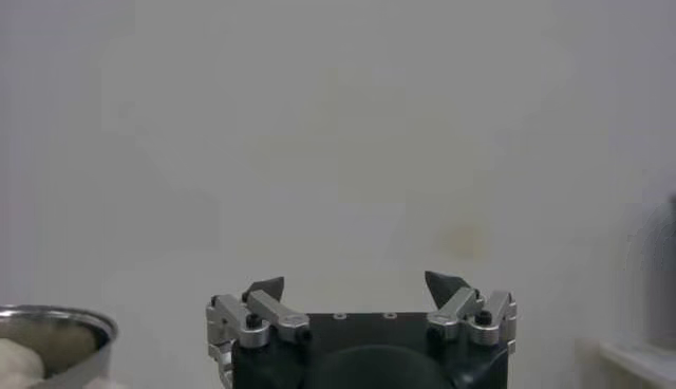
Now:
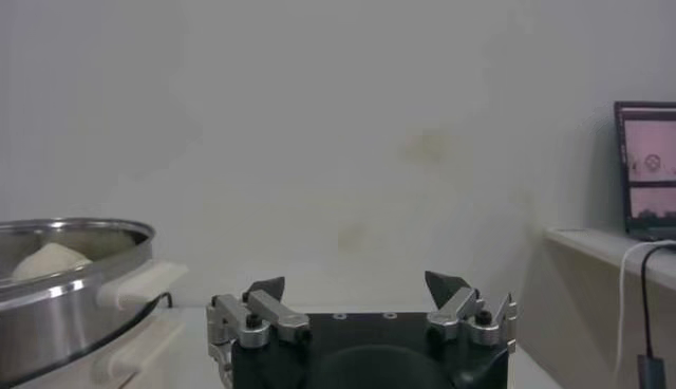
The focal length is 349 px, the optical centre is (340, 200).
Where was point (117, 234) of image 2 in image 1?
[78, 329]
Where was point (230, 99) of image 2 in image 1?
[238, 177]
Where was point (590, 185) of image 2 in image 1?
[651, 292]
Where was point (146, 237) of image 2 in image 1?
[107, 339]
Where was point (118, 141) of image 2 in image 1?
[117, 214]
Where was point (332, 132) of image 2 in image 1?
[344, 217]
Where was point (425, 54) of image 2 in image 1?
[449, 138]
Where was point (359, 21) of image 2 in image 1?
[379, 103]
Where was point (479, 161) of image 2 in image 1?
[512, 256]
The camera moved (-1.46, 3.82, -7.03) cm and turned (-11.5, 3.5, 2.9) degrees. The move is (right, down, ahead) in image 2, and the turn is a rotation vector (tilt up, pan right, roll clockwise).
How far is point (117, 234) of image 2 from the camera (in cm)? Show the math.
Match in image 1: (78, 329)
Lens distortion: small
With the camera's turn undone = (78, 329) rotated by (11.5, -3.5, -2.9) degrees = (65, 271)
Disparity in x = 65 - 117 = -52 px
Pixels from centre = 65 - 340 = -275 px
Depth = (focal length * move right - pixels from centre * move ahead) / disparity = (349 * (-1.46) - (-275) * (-7.03)) / (-52) = (-509.54 - 1933.25) / (-52) = -2442.79 / (-52) = 47.0 cm
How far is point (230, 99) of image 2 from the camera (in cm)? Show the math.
Match in image 1: (238, 177)
Lens distortion: small
With the camera's turn undone = (238, 177) rotated by (11.5, -3.5, -2.9) degrees = (208, 110)
Disparity in x = 208 - 230 = -22 px
Pixels from centre = 208 - 340 = -132 px
Depth = (focal length * move right - pixels from centre * move ahead) / disparity = (349 * (-1.46) - (-132) * (-7.03)) / (-22) = (-509.54 - 927.96) / (-22) = -1437.5 / (-22) = 65.3 cm
